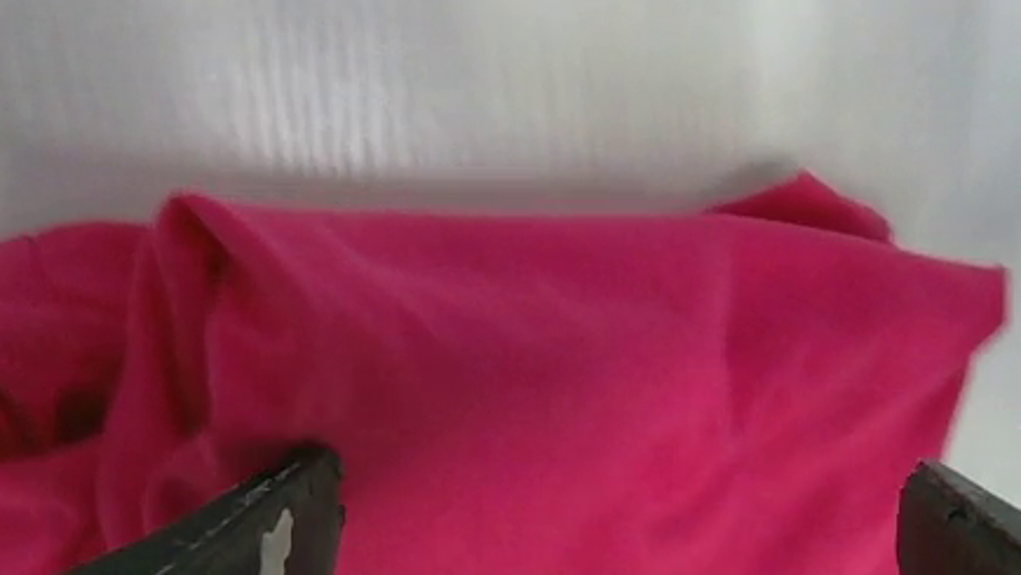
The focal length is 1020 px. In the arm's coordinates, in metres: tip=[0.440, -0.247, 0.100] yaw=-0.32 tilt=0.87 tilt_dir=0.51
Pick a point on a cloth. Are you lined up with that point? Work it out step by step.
Cloth: pixel (630, 402)
Going straight down, the gripper lands at: (480, 421)
Gap right in the image ≈ 0.033 m
Gap up in the image ≈ -0.004 m
Image right, in the arm's axes = (cos(yaw), sin(yaw)) = (cos(-0.32), sin(-0.32)) = (0.949, -0.315)
Image up, in the arm's axes = (-sin(yaw), cos(yaw)) = (0.315, 0.949)
Move = gap right × image right + gap up × image up = 0.033 × (0.949, -0.315) + (-0.004) × (0.315, 0.949) = (0.030, -0.014) m
Goal = tip + move = (0.440, -0.247) + (0.030, -0.014) = (0.470, -0.261) m
Length of the move = √(0.030² + (-0.014)²) = 0.033 m
Lined up (within 0.02 m)? 0.033 ≥ 0.02, so no
